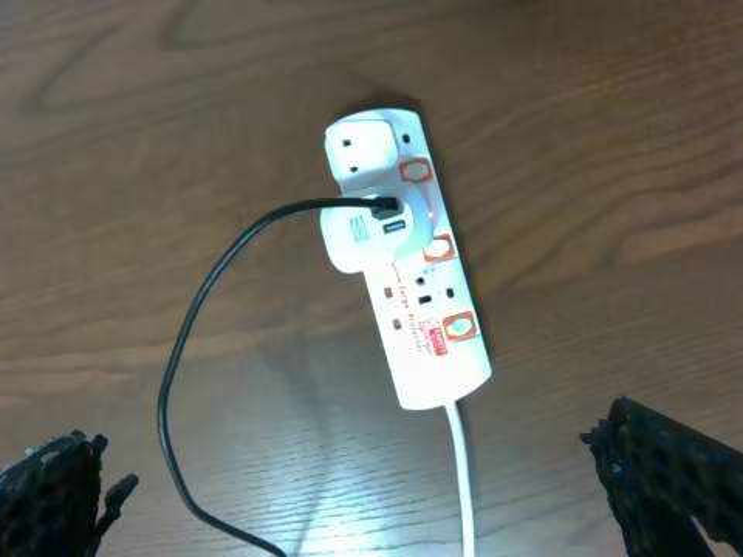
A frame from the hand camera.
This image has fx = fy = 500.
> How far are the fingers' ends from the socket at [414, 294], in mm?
Roughly 251 millimeters
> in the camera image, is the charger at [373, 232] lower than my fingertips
No
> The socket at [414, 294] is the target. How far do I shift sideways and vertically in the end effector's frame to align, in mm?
Right by 55 millimeters, down by 80 millimeters
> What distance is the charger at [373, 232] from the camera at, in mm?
Roughly 312 millimeters
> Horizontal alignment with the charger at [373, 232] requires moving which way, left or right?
Right
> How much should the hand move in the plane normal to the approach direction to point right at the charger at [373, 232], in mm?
Right by 26 millimeters, down by 34 millimeters
